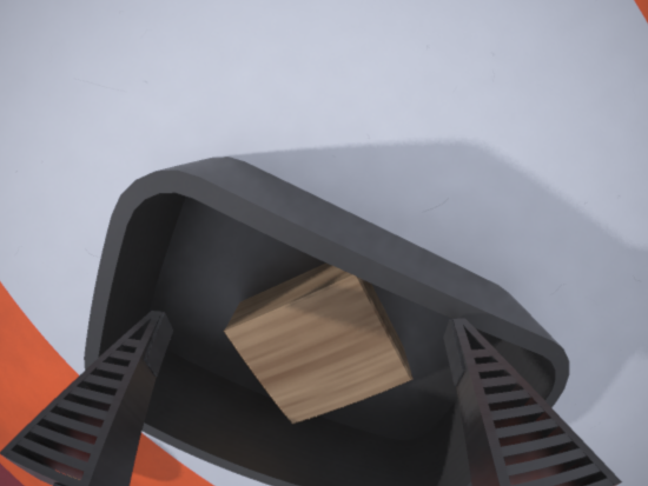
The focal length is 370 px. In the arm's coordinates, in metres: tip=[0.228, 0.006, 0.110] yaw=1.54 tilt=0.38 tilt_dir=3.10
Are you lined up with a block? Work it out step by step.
Block: at (319, 343)
Going straight down, the gripper lands at: (308, 298)
Offset right in the image ≈ 0.004 m
Offset up in the image ≈ -0.019 m
Image right, in the arm's axes = (cos(yaw), sin(yaw)) = (cos(1.54), sin(1.54)) = (0.031, 1.000)
Image up, in the arm's axes = (-sin(yaw), cos(yaw)) = (-1.000, 0.031)
Move = offset right · image right + offset up · image up = 0.004 · (0.031, 1.000) + (-0.019) · (-1.000, 0.031) = (0.019, 0.003) m
Target = tip + move = (0.228, 0.006) + (0.019, 0.003) = (0.247, 0.009) m
Length of the move = √(0.019² + 0.003²) = 0.019 m
Lined up (within 0.02 m)? 0.019 < 0.02, so yes
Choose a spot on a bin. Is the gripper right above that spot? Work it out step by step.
Bin: at (244, 263)
Going straight down, the gripper lands at: (308, 298)
Offset right in the image ≈ -0.029 m
Offset up in the image ≈ 0.002 m
Image right, in the arm's axes = (cos(yaw), sin(yaw)) = (cos(1.54), sin(1.54)) = (0.031, 1.000)
Image up, in the arm's axes = (-sin(yaw), cos(yaw)) = (-1.000, 0.031)
Move = offset right · image right + offset up · image up = -0.029 · (0.031, 1.000) + 0.002 · (-1.000, 0.031) = (-0.003, -0.029) m
Target = tip + move = (0.228, 0.006) + (-0.003, -0.029) = (0.225, -0.023) m
Length of the move = √((-0.003)² + (-0.029)²) = 0.029 m
Lined up (within 0.02 m)? 0.029 ≥ 0.02, so no
